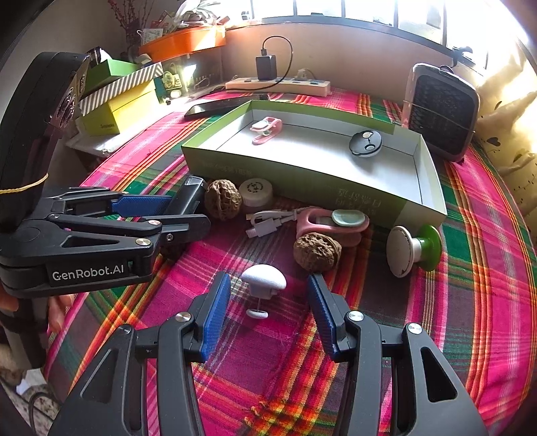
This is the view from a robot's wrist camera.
1. Can the hand, opened 7 centimeters, get around the walnut at pixel (222,197)?
[1] No
[2] Yes
[2] Yes
2. Would you mind estimating how wide the small white mushroom-shaped knob is?
[1] 2.0 centimeters
[2] 0.9 centimeters
[3] 0.4 centimeters
[4] 4.1 centimeters
[1] 2.0 centimeters
3. Which is closer to where the photo was taken from, the white round cap at pixel (256,191) or the small white mushroom-shaped knob?
[1] the white round cap
[2] the small white mushroom-shaped knob
[2] the small white mushroom-shaped knob
